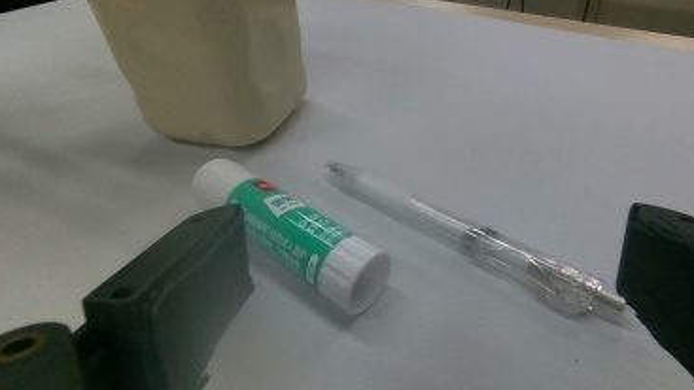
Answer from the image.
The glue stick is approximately 2.2 cm in width.
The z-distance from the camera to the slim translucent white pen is 15.1 cm.
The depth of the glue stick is 14.2 cm.
